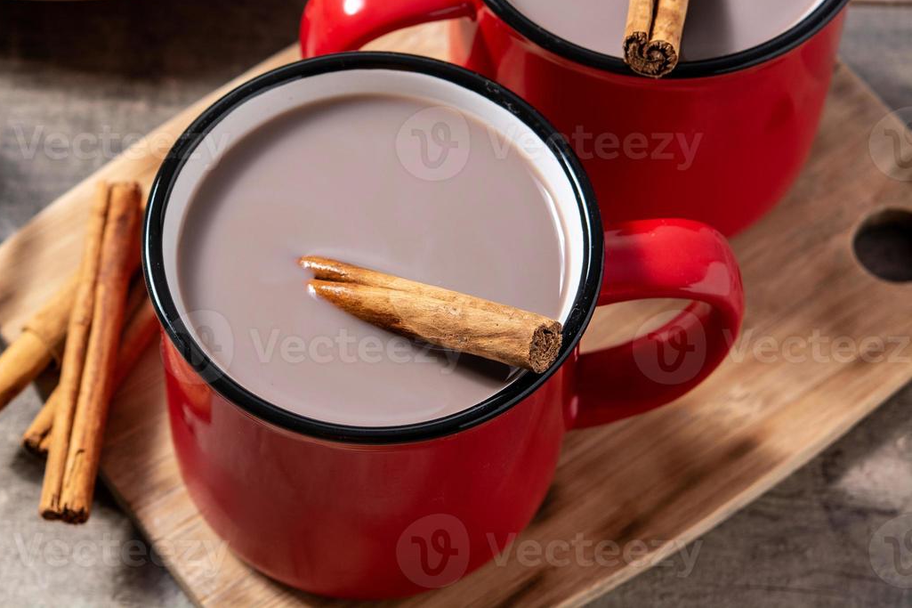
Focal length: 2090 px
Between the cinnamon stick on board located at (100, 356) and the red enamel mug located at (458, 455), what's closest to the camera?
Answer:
The closer one is the red enamel mug.
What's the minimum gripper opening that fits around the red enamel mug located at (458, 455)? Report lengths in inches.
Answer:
About 3.9 inches.
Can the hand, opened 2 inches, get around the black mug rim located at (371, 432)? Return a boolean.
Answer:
false
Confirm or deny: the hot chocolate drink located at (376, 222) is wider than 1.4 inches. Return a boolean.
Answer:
true
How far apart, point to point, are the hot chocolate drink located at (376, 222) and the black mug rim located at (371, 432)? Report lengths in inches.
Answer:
Around 1.9 inches, point to point.
